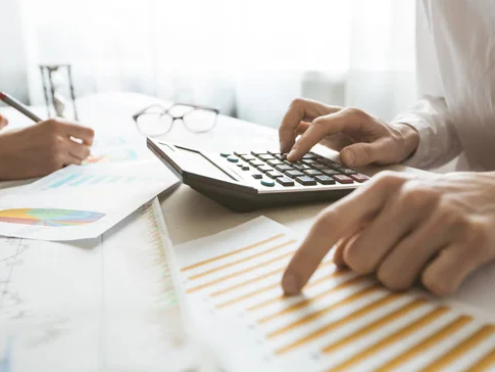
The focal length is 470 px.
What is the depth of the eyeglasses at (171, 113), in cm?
101.3
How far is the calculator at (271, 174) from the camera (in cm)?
48.2
